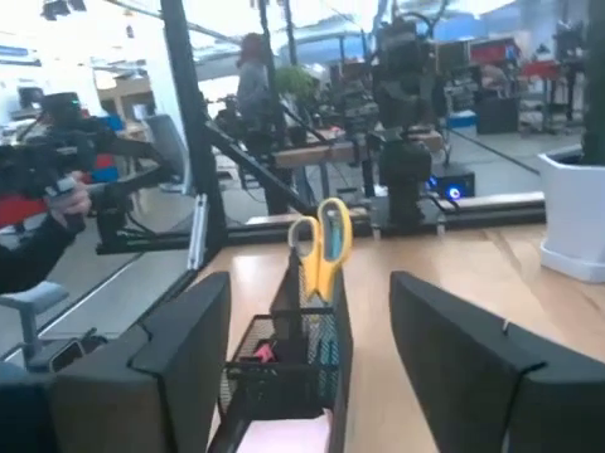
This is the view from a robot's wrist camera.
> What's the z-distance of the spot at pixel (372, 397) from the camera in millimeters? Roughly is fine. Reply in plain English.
The spot at pixel (372, 397) is at a depth of 353 millimeters.
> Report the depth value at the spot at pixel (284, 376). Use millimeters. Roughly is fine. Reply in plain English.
The camera is separated from the spot at pixel (284, 376) by 314 millimeters.
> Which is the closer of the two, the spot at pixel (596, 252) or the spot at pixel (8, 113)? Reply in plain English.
Looking at the spot at pixel (596, 252) and the spot at pixel (8, 113), the camera sits closer to the spot at pixel (596, 252).
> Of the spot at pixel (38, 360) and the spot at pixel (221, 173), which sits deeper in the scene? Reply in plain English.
In this photo, of the spot at pixel (38, 360) and the spot at pixel (221, 173), the more distant one is the spot at pixel (221, 173).
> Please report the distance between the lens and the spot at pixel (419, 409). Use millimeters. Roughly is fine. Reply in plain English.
The camera sees the spot at pixel (419, 409) at a depth of 332 millimeters.
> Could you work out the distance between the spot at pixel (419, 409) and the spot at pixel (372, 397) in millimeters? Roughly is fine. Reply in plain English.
From the spot at pixel (419, 409) to the spot at pixel (372, 397) it is 39 millimeters.
